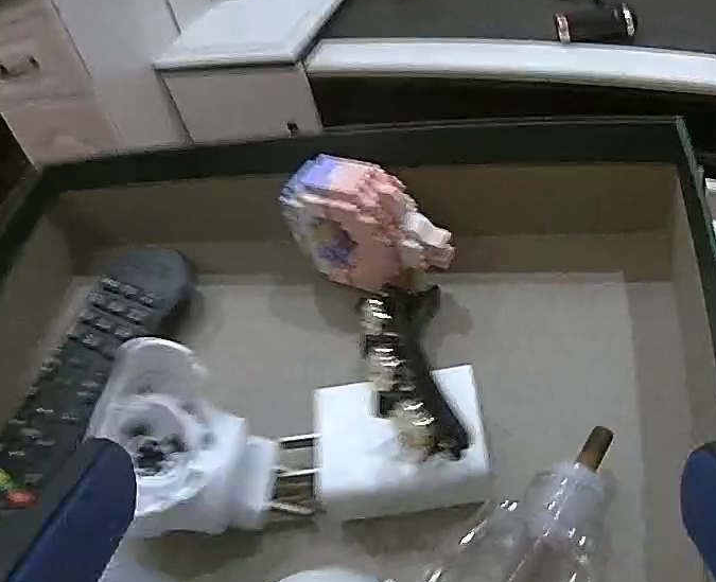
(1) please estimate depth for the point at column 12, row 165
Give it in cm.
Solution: Approximately 187cm.
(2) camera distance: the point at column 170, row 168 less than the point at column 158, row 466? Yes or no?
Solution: No.
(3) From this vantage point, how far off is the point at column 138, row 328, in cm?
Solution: The point at column 138, row 328 sits about 25cm away.
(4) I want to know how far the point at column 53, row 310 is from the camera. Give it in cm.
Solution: It's 29cm away.
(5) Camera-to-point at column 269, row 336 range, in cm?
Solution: Roughly 26cm from the viewpoint.
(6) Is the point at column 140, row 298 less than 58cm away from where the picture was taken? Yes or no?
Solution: Yes.
